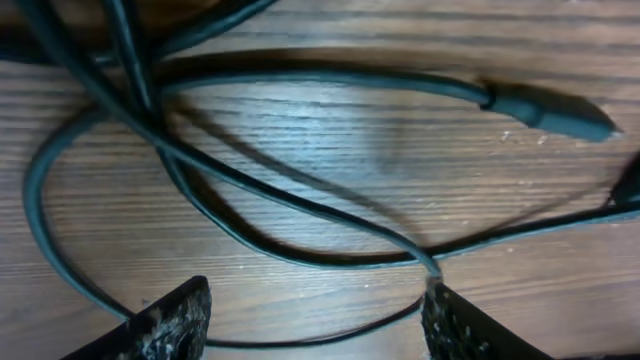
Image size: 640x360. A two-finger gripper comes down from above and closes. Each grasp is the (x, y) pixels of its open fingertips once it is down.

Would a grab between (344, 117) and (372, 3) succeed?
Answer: No

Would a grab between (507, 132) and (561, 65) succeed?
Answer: Yes

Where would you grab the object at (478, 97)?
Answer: [[475, 140], [548, 41]]

